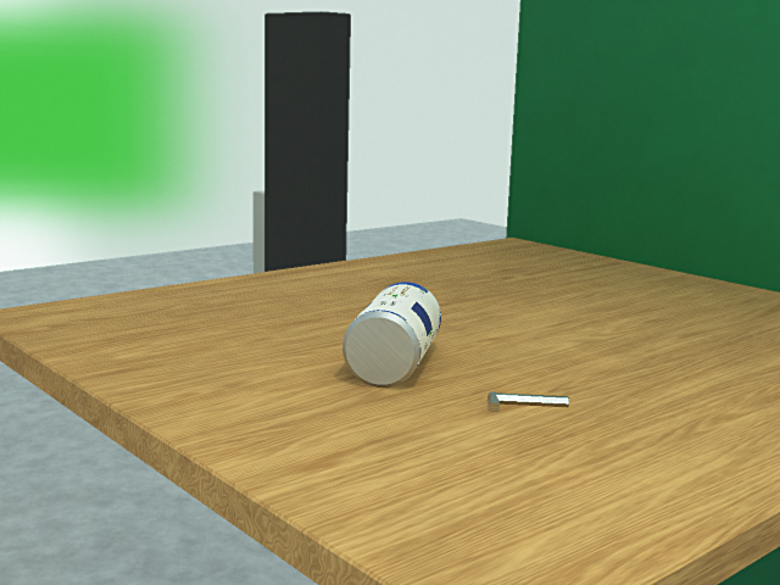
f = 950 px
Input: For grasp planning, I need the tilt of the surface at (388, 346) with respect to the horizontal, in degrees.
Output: Roughly 90 deg.
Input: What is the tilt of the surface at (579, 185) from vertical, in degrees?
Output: Roughly 0 deg.
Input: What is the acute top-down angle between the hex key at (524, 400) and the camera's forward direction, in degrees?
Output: Roughly 87 deg.
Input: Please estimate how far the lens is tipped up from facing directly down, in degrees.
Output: Roughly 76 deg.
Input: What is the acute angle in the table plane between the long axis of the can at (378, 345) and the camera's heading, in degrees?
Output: Roughly 12 deg.
